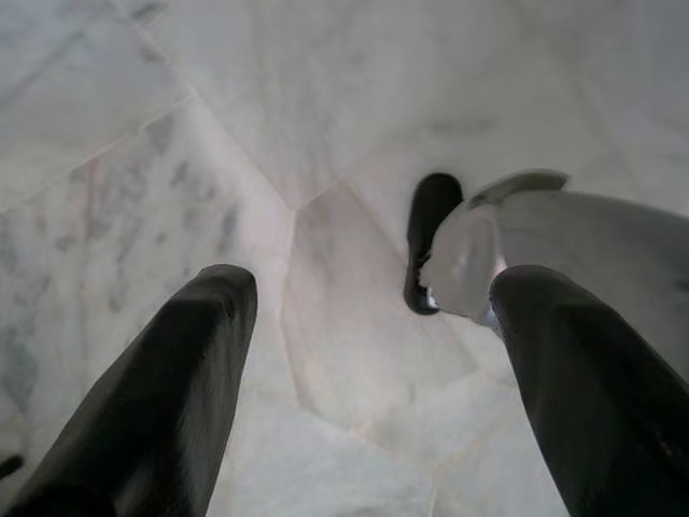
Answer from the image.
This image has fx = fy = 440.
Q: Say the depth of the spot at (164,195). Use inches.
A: Looking through the camera, the spot at (164,195) is about 24.7 in away.
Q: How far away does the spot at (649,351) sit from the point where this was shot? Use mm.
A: The spot at (649,351) is at a depth of 66 mm.
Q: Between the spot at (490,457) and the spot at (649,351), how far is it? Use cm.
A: Between the spot at (649,351) and the spot at (490,457), the distance is 66.2 cm.
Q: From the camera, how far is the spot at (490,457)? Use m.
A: Relative to the camera, the spot at (490,457) sits at a depth of 0.642 m.
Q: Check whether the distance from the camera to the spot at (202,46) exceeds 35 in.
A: no
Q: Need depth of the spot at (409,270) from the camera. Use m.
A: In this image, the depth of the spot at (409,270) is roughly 0.606 m.
